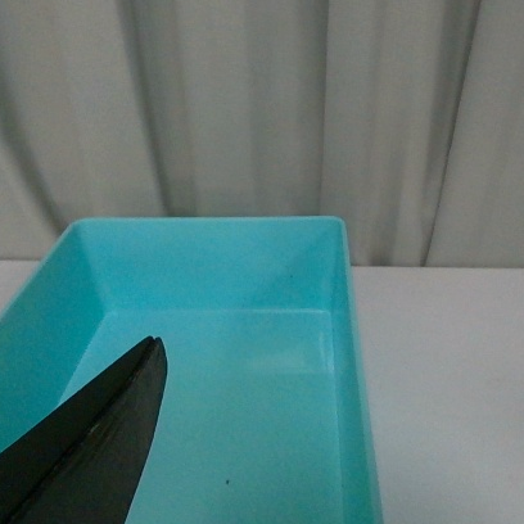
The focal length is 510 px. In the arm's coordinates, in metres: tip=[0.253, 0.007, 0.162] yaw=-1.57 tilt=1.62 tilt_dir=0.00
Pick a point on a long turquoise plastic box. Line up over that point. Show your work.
Long turquoise plastic box: pixel (262, 450)
Where the gripper would land: below the picture
Gap right in the picture ≈ -0.042 m
Gap up in the picture ≈ 0.175 m
Picture right, in the arm's axes = (cos(yaw), sin(yaw)) = (cos(-1.57), sin(-1.57)) = (0.001, -1.000)
Picture up, in the arm's axes = (-sin(yaw), cos(yaw)) = (1.000, 0.001)
Move = gap right × picture right + gap up × picture up = -0.042 × (0.001, -1.000) + 0.175 × (1.000, 0.001) = (0.175, 0.042) m
Goal = tip + move = (0.253, 0.007) + (0.175, 0.042) = (0.428, 0.049) m
Distance to move = √(0.175² + 0.042²) = 0.180 m
Lined up before moving (within 0.02 m)? 0.180 ≥ 0.02, so no
